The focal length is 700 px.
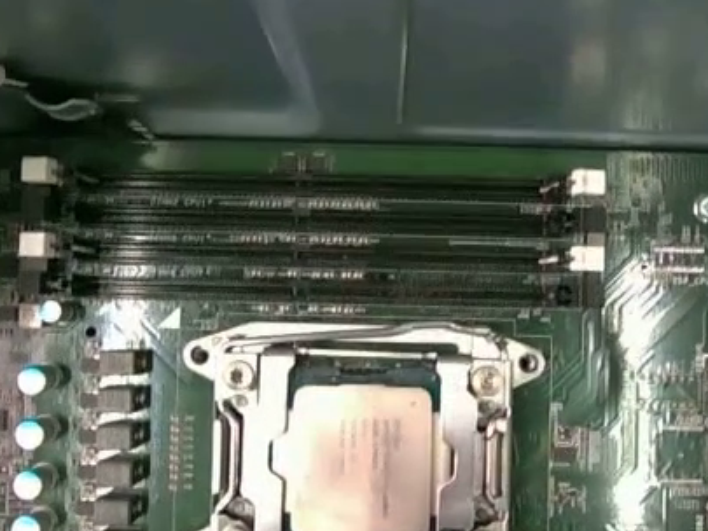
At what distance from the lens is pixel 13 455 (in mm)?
201

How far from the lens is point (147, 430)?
0.199 metres

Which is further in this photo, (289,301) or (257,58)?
(289,301)

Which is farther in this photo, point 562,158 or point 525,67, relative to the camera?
point 562,158

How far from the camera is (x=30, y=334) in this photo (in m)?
0.203

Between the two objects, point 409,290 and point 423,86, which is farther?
point 409,290

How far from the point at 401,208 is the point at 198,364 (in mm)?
73

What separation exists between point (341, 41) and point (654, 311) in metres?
0.121

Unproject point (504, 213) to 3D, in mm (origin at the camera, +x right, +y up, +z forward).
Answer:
(43, 15, 197)

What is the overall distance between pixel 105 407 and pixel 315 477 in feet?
0.201

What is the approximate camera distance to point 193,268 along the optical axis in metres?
0.202

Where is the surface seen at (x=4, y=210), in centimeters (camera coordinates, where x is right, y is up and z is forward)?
(-10.1, 1.6, 20.7)

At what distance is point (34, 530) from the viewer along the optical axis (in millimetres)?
191

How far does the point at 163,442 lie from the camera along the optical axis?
199 millimetres

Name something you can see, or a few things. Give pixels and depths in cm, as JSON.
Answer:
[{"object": "cpu cover", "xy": [488, 427], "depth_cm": 19.0}]

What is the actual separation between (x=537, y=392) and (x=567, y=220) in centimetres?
5.0

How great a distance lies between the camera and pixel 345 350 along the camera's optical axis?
0.642 ft

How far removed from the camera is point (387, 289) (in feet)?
0.651
